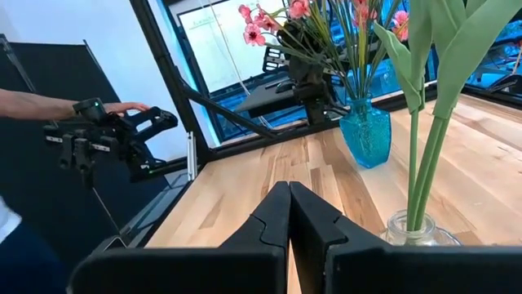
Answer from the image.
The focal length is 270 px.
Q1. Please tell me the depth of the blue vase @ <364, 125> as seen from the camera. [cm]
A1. Around 45.0 centimetres.

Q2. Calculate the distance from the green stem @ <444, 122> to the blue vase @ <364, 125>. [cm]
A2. About 30.3 centimetres apart.

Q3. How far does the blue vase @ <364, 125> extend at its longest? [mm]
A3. It measures roughly 124 millimetres.

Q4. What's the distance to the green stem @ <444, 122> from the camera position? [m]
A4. 0.155 metres, roughly.

